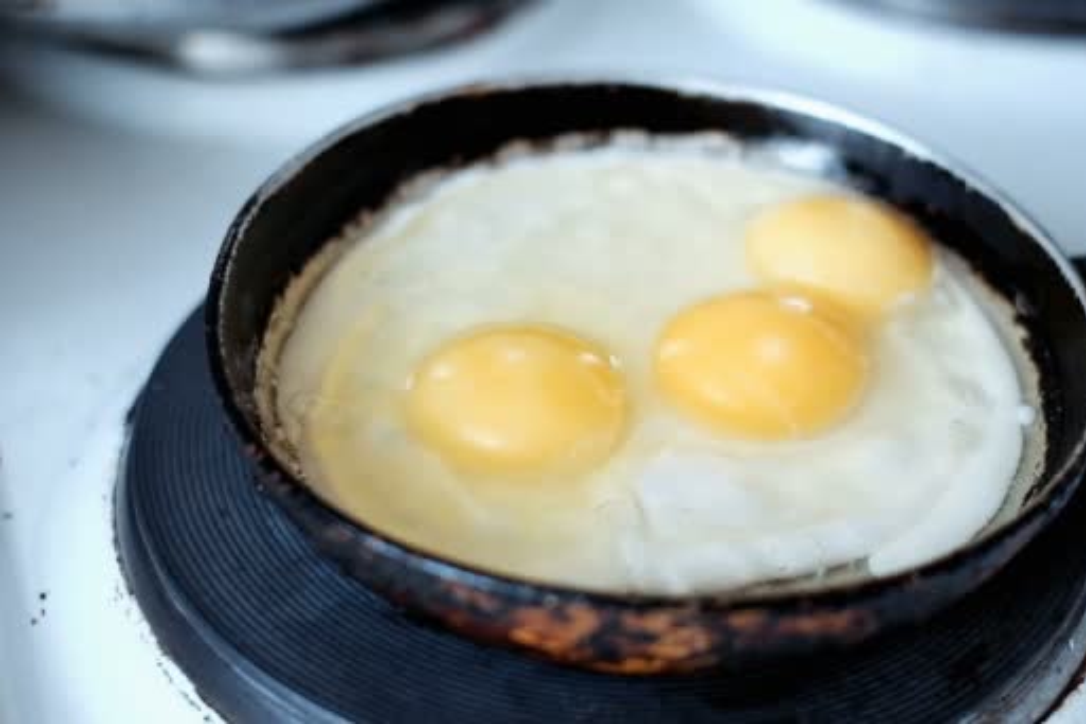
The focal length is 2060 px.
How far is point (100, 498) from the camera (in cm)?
38.9
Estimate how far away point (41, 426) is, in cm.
40.4
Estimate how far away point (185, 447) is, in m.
0.382
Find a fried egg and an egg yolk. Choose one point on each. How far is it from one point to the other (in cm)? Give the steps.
Fried egg: at (653, 375), depth ~ 39.6 cm
Egg yolk: at (519, 403), depth ~ 37.5 cm
Difference in the image plane ~ 2.5 cm
Depth difference = 39.6 - 37.5 = 2.1 cm
Distance = sqrt(difference in the image plane**2 + depth difference**2) = sqrt(2.5**2 + 2.1**2) = 3.3 cm
